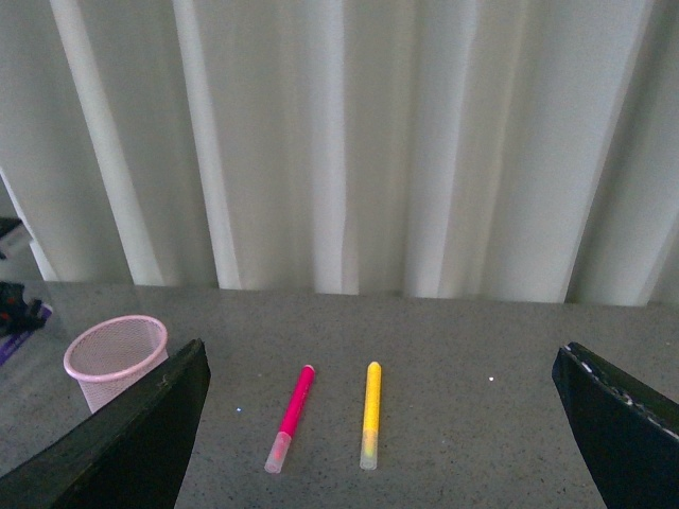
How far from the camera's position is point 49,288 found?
666 millimetres

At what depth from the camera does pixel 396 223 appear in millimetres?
633

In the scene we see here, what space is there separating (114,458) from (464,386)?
1.515 feet

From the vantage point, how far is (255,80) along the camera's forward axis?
0.525m

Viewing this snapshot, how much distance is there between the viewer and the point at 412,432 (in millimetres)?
425

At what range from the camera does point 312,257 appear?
662 millimetres

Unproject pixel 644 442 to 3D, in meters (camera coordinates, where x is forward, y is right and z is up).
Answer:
(0.073, 0.053, -0.032)

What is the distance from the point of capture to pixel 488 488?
371mm

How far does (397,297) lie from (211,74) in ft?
1.291

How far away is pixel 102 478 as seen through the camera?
64mm

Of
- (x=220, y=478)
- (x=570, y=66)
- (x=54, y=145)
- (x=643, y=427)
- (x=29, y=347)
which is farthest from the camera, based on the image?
(x=54, y=145)

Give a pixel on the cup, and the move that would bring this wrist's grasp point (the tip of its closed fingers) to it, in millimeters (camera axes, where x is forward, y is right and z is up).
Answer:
[116,358], offset (324, -234, -78)

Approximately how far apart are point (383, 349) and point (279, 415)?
158mm

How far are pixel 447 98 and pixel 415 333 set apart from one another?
0.300 meters

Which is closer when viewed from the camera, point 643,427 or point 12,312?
point 643,427

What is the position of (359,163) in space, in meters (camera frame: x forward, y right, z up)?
(0.559, 0.025, 0.127)

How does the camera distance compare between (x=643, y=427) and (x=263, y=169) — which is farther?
(x=263, y=169)

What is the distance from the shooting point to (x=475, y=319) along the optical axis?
0.590 m
